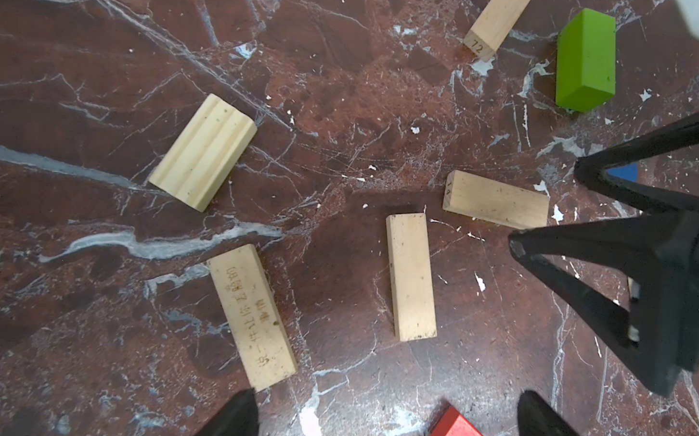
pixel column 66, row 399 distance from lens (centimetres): 19.3
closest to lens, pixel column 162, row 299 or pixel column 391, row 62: pixel column 162, row 299
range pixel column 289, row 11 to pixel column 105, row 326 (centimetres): 21.7
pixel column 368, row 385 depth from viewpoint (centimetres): 20.6
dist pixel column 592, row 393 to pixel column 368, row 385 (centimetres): 17.1
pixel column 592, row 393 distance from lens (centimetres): 21.8
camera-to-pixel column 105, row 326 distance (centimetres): 20.0
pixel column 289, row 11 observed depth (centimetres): 23.7
